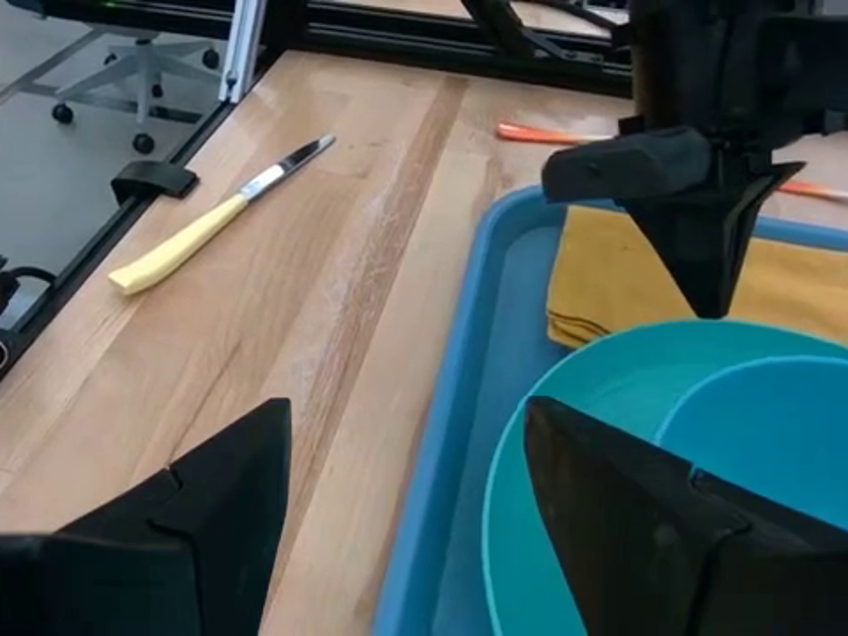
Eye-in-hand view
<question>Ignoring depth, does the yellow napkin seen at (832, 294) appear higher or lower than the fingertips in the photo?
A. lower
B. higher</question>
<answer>B. higher</answer>
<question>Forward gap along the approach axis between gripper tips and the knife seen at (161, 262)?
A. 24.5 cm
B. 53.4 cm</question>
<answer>A. 24.5 cm</answer>
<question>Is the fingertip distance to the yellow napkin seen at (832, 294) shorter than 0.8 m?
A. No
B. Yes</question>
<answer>B. Yes</answer>
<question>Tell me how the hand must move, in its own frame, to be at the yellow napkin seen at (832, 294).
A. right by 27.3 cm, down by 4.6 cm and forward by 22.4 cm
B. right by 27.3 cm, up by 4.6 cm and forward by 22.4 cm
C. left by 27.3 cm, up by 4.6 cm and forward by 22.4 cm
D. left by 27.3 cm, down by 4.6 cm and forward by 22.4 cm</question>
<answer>A. right by 27.3 cm, down by 4.6 cm and forward by 22.4 cm</answer>
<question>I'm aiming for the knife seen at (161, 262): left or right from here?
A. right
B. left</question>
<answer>B. left</answer>
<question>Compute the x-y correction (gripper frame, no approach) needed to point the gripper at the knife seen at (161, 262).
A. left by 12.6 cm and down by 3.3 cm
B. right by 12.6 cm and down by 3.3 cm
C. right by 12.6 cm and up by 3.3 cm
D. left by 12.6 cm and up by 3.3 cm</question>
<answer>A. left by 12.6 cm and down by 3.3 cm</answer>
